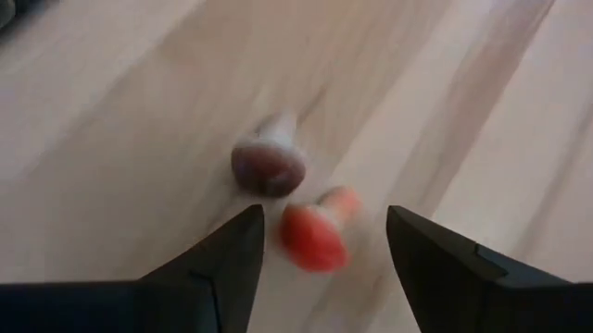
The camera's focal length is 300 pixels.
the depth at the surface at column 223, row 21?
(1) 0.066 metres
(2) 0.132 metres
2
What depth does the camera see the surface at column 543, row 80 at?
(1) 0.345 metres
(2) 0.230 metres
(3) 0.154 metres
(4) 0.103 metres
3
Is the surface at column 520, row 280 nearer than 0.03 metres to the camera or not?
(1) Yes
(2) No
2
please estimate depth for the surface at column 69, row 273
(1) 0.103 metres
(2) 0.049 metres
1
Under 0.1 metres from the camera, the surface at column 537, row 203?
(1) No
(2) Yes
1
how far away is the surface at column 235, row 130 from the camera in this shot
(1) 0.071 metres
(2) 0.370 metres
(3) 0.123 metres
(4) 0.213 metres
3
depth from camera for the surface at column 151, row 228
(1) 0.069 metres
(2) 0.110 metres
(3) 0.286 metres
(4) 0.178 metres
2
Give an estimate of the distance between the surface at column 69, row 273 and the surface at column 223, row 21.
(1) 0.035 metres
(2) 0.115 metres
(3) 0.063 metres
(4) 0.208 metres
2
